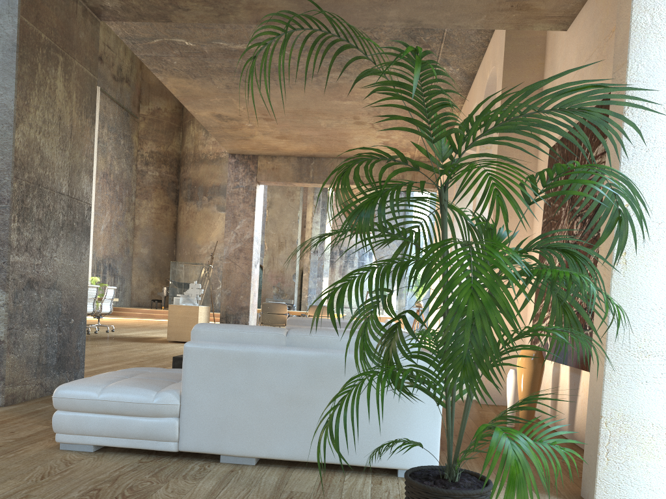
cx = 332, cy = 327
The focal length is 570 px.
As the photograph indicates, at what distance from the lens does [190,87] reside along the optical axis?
320 inches

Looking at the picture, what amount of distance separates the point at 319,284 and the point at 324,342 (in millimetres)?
16657

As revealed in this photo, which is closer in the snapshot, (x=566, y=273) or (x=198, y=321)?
(x=566, y=273)

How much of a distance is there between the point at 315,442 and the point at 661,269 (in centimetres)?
182

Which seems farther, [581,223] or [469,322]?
[581,223]

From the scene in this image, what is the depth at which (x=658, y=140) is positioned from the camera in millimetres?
2553

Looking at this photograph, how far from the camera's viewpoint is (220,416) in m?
2.96

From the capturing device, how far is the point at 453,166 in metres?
1.87

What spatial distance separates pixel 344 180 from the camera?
83.3 inches

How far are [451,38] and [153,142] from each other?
889 inches

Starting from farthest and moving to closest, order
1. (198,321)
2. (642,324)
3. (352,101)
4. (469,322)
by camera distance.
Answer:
(198,321), (352,101), (642,324), (469,322)

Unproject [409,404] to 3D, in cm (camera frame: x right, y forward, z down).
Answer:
(39, 289, 39)

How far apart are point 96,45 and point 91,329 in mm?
9355

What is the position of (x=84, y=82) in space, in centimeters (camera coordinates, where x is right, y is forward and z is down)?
(-212, 488, -209)

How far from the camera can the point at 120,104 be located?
23604 millimetres

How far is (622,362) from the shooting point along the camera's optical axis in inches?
102

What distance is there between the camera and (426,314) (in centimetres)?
4415

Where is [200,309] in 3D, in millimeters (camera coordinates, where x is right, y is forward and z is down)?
(-2537, 10955, -328)

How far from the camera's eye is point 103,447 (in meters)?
3.14

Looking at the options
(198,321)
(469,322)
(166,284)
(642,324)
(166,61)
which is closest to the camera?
(469,322)

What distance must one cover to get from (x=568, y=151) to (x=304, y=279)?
45.1 ft

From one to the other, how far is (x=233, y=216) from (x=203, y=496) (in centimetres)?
980

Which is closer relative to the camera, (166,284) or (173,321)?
(173,321)
